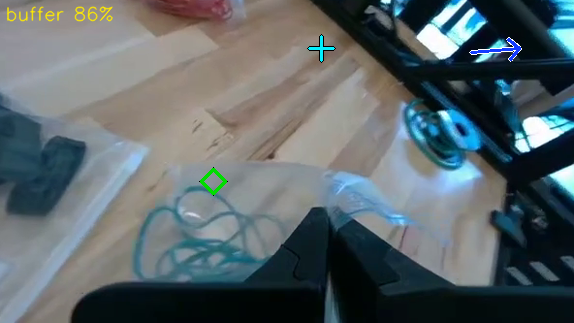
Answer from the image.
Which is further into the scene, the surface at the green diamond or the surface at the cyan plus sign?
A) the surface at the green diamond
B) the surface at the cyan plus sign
B
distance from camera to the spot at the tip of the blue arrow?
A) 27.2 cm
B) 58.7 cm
B
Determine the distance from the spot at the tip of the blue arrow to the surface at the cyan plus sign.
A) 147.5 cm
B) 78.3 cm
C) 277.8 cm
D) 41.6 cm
D
